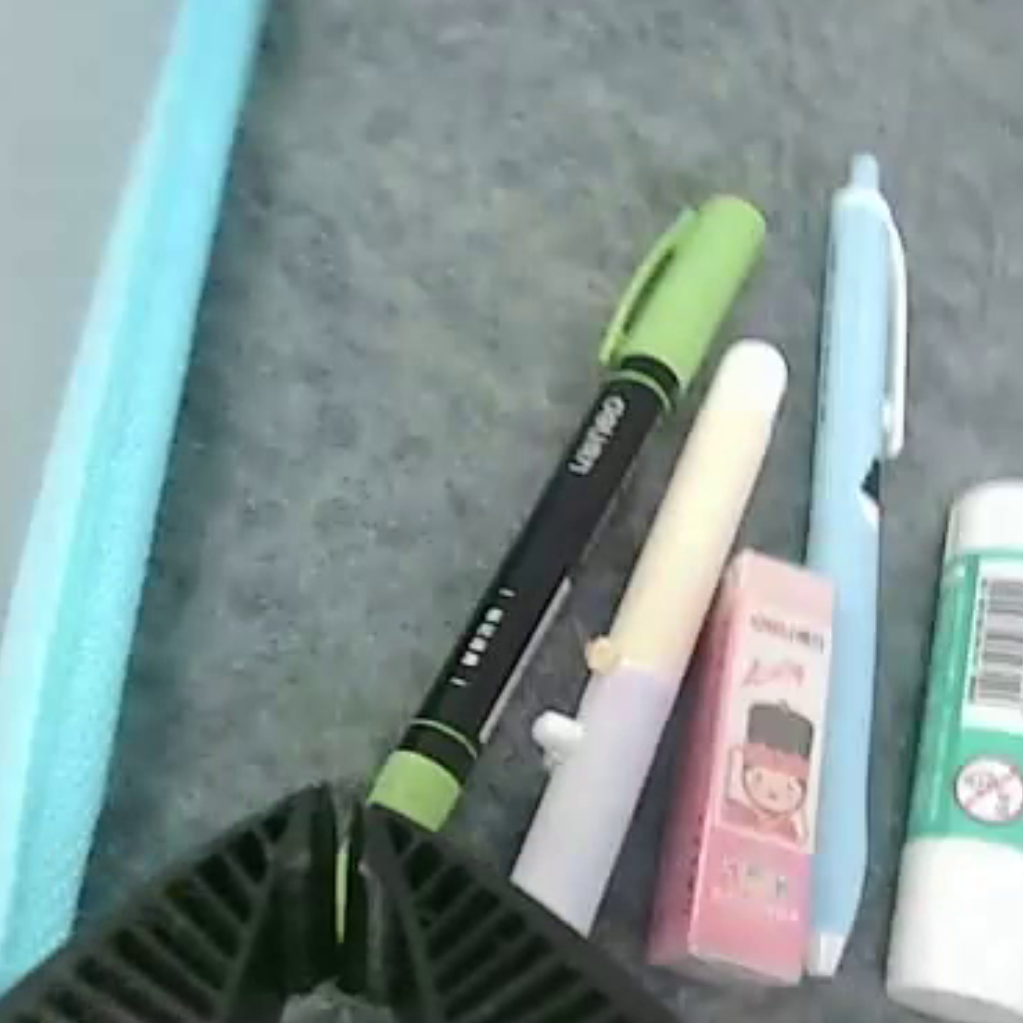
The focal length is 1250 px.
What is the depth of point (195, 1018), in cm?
9.7
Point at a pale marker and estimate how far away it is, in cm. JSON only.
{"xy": [658, 600], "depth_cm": 18.2}
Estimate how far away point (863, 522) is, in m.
0.199
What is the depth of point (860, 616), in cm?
19.1
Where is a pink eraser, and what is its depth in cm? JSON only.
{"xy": [744, 766], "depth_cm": 17.1}
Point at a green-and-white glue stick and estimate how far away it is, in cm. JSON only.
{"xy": [985, 747], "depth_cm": 18.4}
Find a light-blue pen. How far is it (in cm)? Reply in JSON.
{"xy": [852, 467], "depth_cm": 20.3}
